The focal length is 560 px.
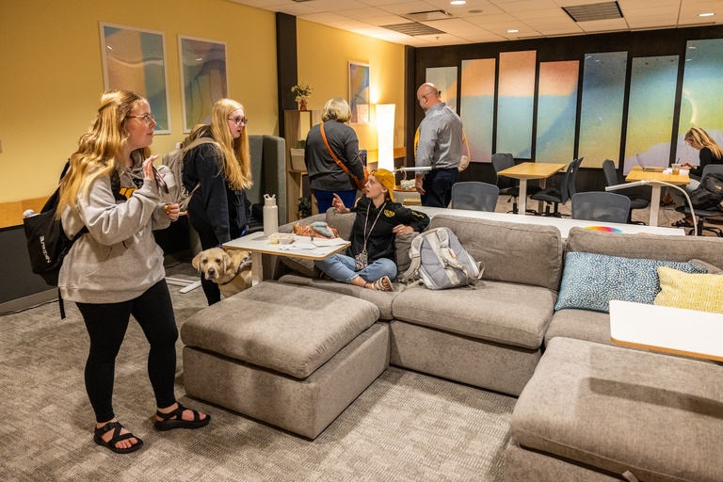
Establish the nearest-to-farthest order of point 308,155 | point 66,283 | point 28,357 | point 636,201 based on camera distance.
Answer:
1. point 66,283
2. point 28,357
3. point 308,155
4. point 636,201

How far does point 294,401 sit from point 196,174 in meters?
1.41

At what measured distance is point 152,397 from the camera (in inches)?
116

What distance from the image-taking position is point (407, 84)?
9875mm

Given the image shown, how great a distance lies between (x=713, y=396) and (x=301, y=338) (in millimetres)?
1639

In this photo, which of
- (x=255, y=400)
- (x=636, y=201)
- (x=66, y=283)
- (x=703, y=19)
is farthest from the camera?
(x=703, y=19)

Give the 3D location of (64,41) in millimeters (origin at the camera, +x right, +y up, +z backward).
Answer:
(-2299, 1541, -4371)

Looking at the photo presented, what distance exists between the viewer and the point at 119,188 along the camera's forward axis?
2.19 m

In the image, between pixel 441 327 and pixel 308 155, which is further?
pixel 308 155

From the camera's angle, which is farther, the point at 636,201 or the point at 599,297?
the point at 636,201

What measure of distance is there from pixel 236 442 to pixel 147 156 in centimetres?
132

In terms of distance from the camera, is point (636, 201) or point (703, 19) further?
point (703, 19)

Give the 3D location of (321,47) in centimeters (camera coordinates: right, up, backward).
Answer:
(-52, 252, -736)

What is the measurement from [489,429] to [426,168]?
9.25ft

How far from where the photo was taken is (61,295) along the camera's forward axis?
221 centimetres

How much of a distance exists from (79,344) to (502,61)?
7.90 m

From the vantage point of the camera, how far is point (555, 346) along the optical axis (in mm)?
2529

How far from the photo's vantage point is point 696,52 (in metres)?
8.06

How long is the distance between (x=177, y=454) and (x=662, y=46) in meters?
8.63

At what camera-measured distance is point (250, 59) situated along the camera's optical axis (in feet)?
20.4

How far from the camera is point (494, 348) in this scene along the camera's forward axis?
289 cm

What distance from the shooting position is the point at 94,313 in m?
2.19

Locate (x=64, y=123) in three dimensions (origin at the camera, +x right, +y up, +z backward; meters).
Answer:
(-2.36, 0.93, -4.50)
